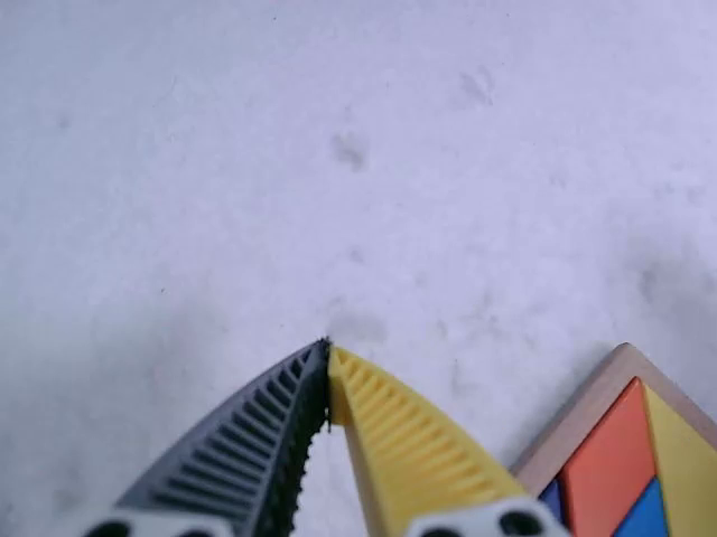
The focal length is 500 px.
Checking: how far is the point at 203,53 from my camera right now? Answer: The depth is 0.240 meters.
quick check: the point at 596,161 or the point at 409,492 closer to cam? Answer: the point at 409,492
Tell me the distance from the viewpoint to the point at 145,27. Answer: Estimated at 0.241 meters.
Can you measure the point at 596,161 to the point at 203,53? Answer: Around 0.195 meters, point to point.
